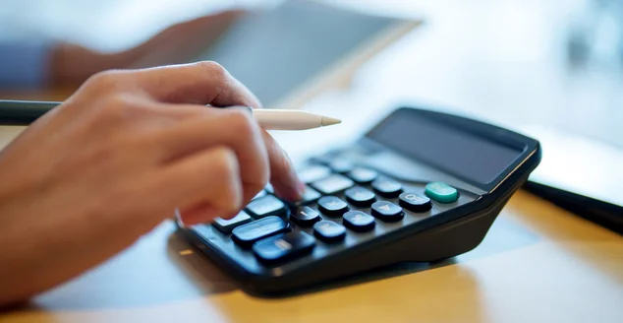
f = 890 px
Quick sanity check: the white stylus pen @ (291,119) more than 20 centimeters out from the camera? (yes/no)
yes
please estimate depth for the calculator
44.4 centimeters
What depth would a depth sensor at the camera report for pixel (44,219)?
37.2 centimeters
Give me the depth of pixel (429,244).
42.3 centimeters
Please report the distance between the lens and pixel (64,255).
37.5 centimeters
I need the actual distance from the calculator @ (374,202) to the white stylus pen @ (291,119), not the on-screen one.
5.9 centimeters
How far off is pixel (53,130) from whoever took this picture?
39.5 centimeters
